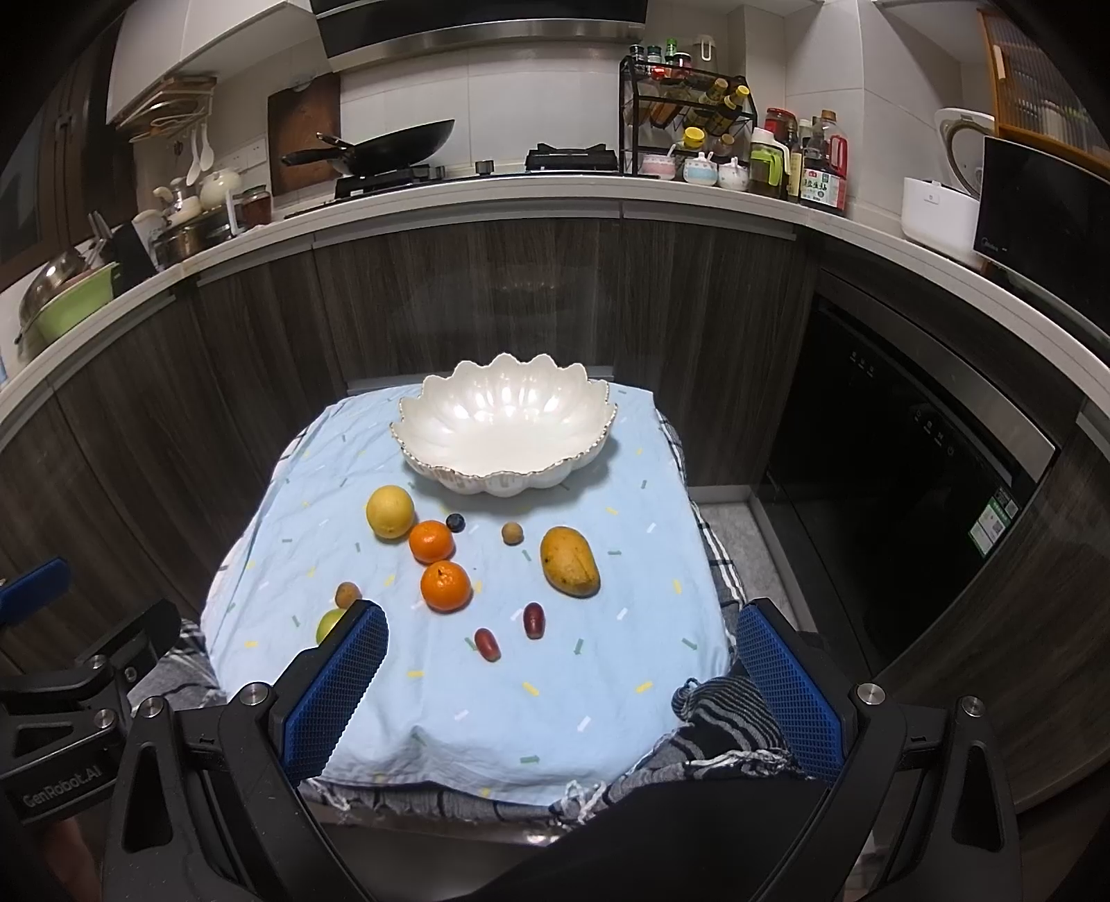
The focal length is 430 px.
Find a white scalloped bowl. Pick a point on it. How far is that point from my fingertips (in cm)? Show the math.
Where the fingertips would meet: at (565, 595), depth ≈ 12.9 cm
White scalloped bowl: at (506, 427), depth ≈ 60.0 cm
Forward = object depth − fingertip depth = 60.0 − 12.9 = 47.1 cm
Right of the fingertips ≈ -7.9 cm
Down from the fingertips ≈ -10.7 cm
Distance = √(forward² + right² + down²) = √(47.1² + (-7.9)² + (-10.7)²) = 48.9 cm
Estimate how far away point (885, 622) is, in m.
0.537
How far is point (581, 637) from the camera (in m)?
0.356
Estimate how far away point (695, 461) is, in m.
1.030
